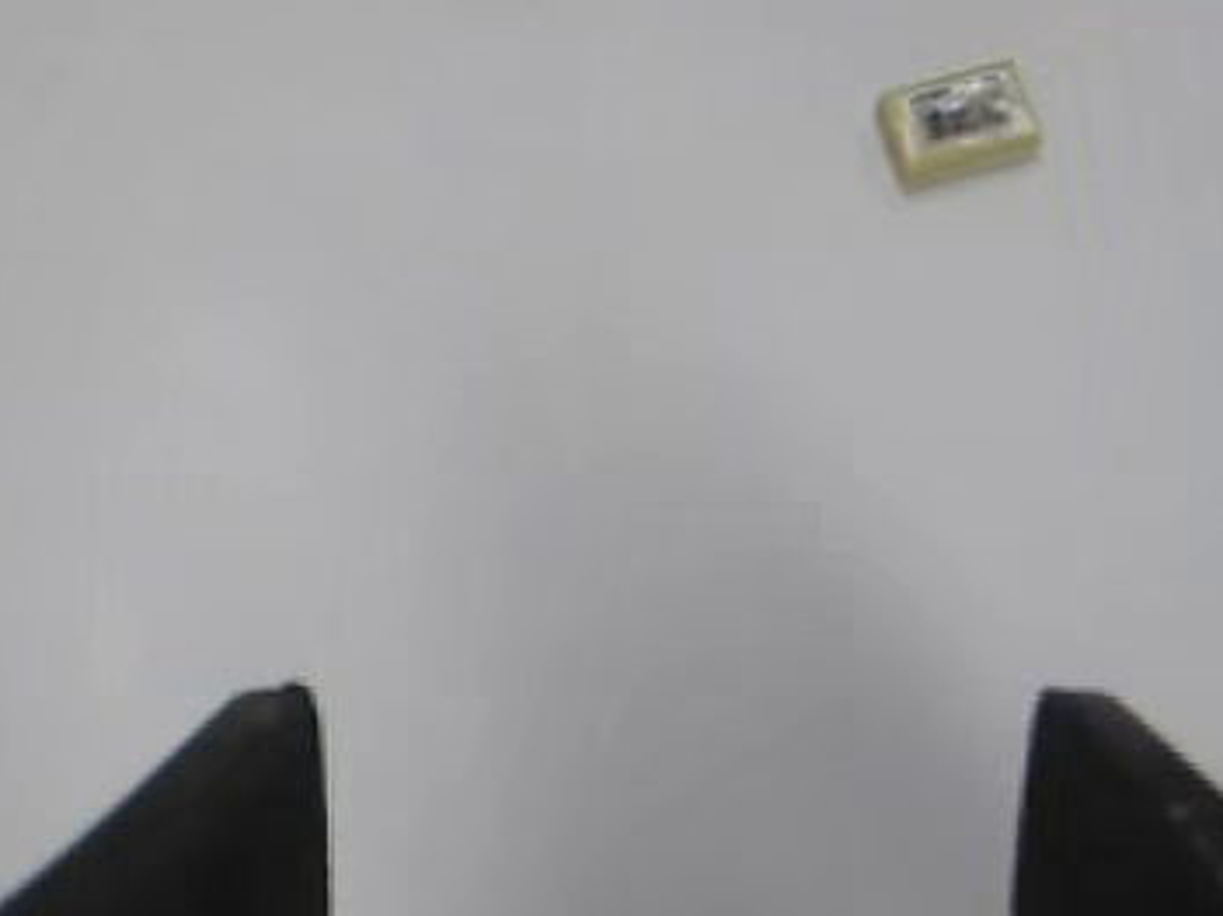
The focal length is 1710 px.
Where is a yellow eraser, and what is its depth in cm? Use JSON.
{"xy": [959, 123], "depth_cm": 37.9}
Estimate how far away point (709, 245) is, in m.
0.381
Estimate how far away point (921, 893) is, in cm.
34.2
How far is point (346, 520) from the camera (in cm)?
36.2
